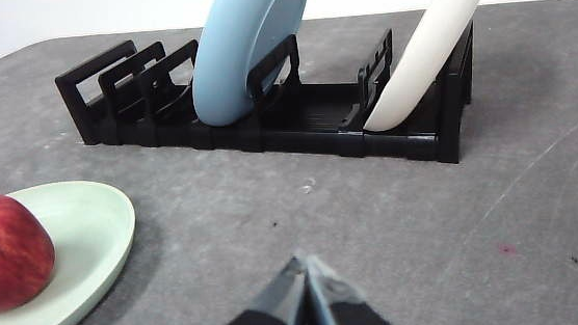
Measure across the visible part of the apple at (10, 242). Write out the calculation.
True span ~ 7.2 cm
Endpoints: (10, 197), (10, 308)
Span in the image = 308 - 197 = 111 px
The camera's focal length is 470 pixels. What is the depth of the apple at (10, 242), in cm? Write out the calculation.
Distance = focal length * true span / span in the image = 470 * 7.2 / 111 = 30.5 cm
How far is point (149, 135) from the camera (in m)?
0.485
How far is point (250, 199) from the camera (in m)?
0.382
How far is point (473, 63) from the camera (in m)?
0.526
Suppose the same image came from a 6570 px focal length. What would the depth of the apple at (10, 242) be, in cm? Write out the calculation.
Distance = focal length * true span / span in the image = 6570 * 7.2 / 111 = 426.2 cm
